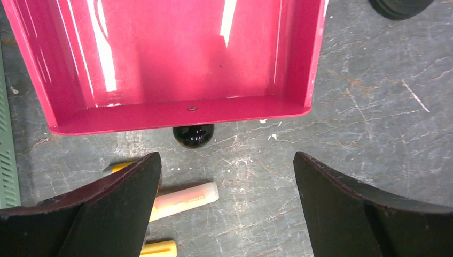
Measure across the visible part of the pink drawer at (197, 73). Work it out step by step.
Physical span ≈ 16.8 cm
Edges: (29, 73), (315, 73)
Span in the image = 315 - 29 = 286 px
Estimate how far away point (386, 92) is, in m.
0.317
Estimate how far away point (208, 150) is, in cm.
28.0
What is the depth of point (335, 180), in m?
0.096
